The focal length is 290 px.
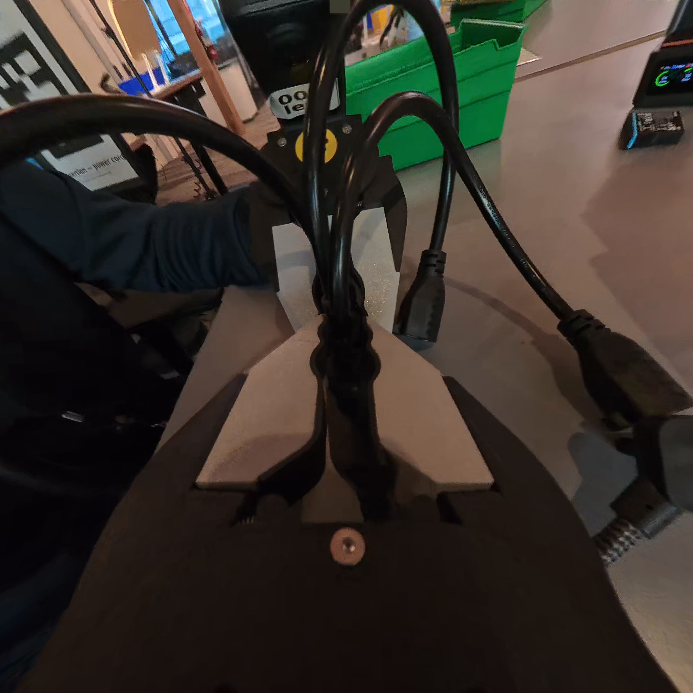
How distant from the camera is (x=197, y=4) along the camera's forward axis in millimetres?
4214

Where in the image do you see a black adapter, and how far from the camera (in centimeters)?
(671, 457), 10.4 centimeters

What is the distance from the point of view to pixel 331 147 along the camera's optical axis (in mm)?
176

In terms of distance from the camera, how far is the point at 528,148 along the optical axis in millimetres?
353

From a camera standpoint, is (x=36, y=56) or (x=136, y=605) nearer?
(x=136, y=605)

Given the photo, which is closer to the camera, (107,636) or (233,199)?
(107,636)

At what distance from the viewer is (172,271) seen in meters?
0.362

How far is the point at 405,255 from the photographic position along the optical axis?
290mm

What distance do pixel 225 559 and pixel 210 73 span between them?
5.347 m

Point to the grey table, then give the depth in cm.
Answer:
(562, 225), 25.4 cm

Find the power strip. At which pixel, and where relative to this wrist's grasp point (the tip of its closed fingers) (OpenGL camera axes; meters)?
(349, 365), offset (0.002, -0.023, 0.013)

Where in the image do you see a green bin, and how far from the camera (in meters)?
(484, 94), 0.347 meters

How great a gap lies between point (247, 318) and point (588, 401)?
275 millimetres

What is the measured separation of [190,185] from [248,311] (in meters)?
3.887

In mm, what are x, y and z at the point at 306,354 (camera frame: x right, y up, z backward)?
(-14, -3, -105)

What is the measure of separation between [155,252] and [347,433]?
1.090 ft

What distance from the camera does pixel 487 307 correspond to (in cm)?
22.1

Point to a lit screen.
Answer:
(671,78)

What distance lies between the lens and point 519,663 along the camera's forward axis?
0.126 ft

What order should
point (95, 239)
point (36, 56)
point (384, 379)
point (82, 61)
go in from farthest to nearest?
point (82, 61) → point (36, 56) → point (95, 239) → point (384, 379)

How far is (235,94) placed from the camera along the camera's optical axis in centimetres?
438.8

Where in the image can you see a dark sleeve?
(150, 243)

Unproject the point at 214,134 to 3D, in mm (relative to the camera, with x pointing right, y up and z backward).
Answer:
(-44, 71, -97)
